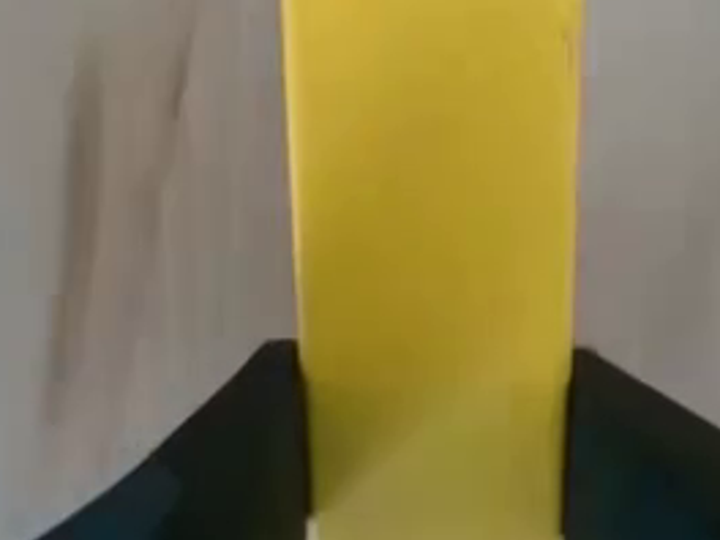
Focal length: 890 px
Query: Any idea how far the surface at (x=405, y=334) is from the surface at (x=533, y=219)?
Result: Roughly 1.8 centimeters
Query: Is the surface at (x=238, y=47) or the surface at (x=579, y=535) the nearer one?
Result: The surface at (x=579, y=535)
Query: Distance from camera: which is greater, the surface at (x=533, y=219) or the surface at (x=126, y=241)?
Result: The surface at (x=126, y=241)
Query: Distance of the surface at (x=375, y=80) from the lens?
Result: Roughly 8.8 centimeters
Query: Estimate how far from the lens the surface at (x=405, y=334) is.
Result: Roughly 9.4 centimeters
